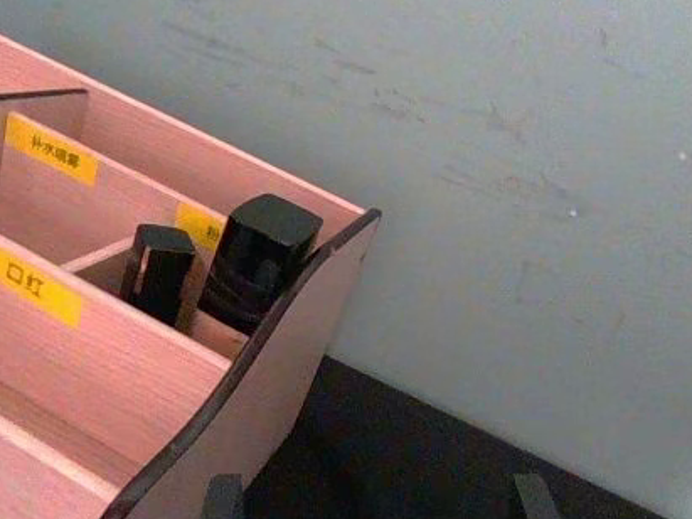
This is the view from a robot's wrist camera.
**Question:** How much distance separates the camera from the wall at x=553, y=100?
**Answer:** 36.6 cm.

**Question:** what is distance between the spot at x=669, y=122 and the wall at x=553, y=100
**Answer:** 6.1 cm.

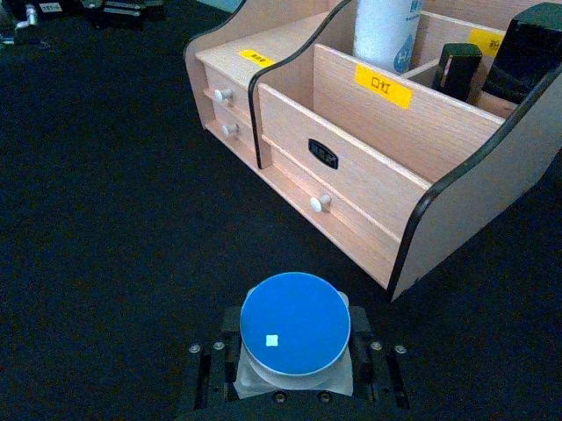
**Question:** How much distance separates the camera from the spot at x=55, y=211?
**Answer:** 30.9 cm.

**Question:** what is distance between the spot at x=55, y=211 and the spot at x=441, y=359
**Answer:** 32.7 cm.

